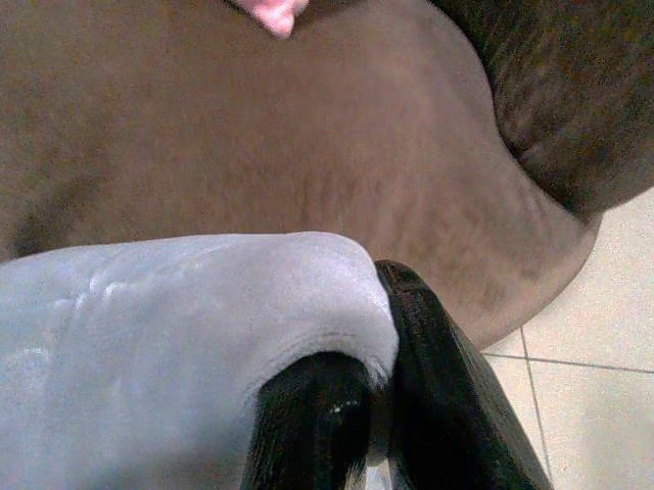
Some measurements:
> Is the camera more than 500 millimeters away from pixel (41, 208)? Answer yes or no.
no
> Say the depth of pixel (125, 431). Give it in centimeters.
7.9
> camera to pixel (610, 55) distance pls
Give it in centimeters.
29.2
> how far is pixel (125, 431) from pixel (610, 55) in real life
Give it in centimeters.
36.2
